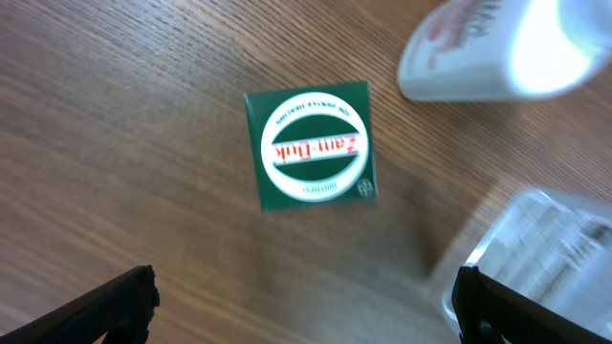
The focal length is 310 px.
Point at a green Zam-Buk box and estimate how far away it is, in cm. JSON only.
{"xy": [309, 122], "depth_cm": 15.8}
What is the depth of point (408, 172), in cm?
19.7
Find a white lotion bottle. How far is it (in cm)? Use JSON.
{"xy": [495, 49], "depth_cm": 9.7}
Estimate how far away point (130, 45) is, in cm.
16.4
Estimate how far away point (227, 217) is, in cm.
18.9
